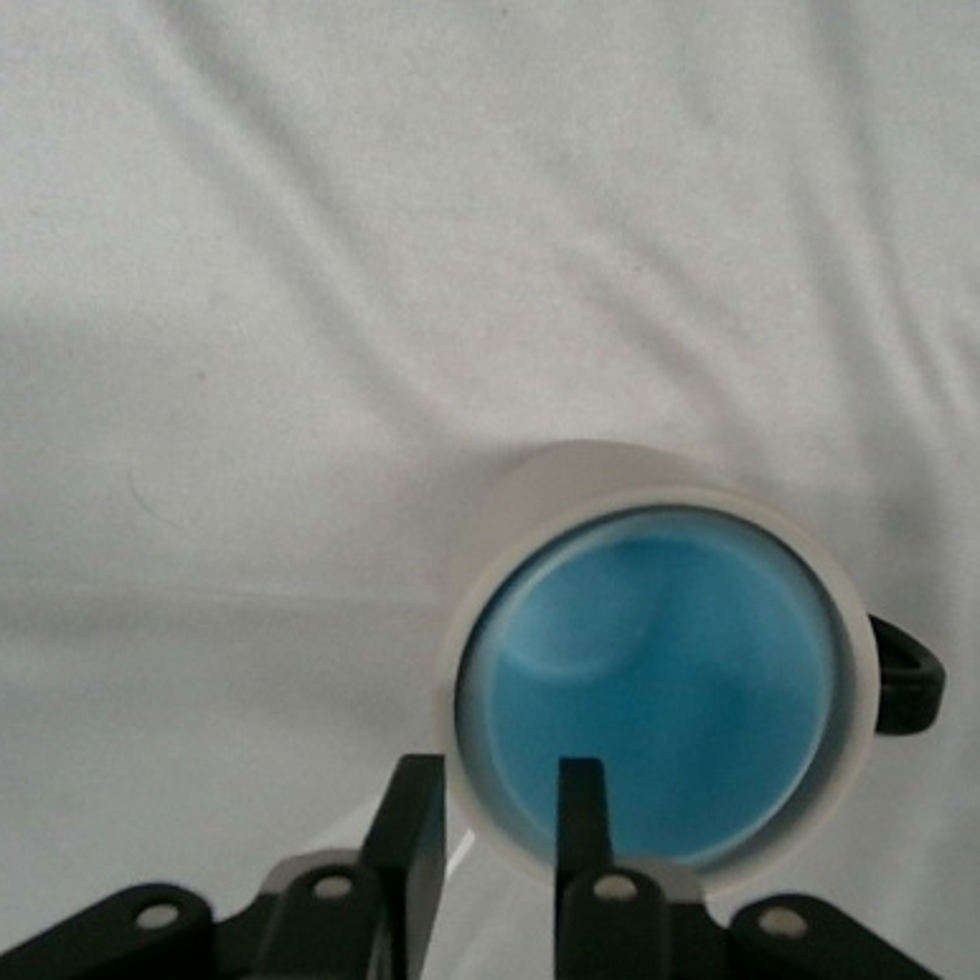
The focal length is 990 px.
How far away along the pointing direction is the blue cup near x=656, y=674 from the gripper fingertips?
9.2cm
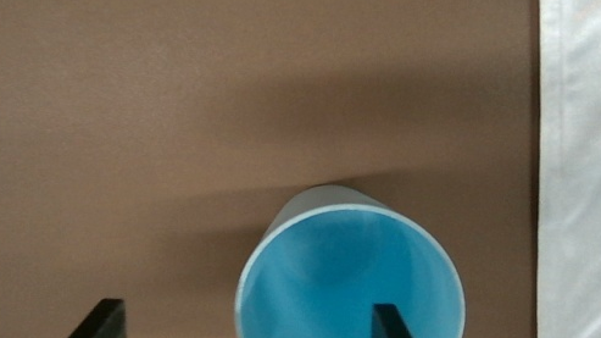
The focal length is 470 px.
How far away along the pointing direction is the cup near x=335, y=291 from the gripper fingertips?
7.2cm
